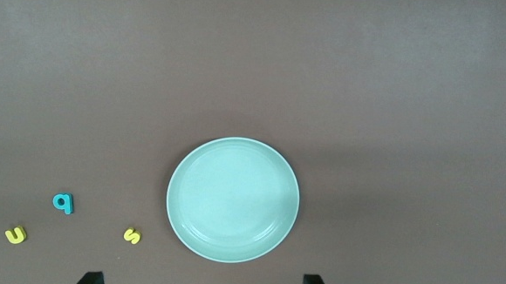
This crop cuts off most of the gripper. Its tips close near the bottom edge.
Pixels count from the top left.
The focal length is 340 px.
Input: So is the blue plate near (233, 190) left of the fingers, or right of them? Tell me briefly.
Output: Should be right.
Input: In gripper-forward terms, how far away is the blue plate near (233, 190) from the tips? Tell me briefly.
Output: The blue plate near (233, 190): 35.7 cm.
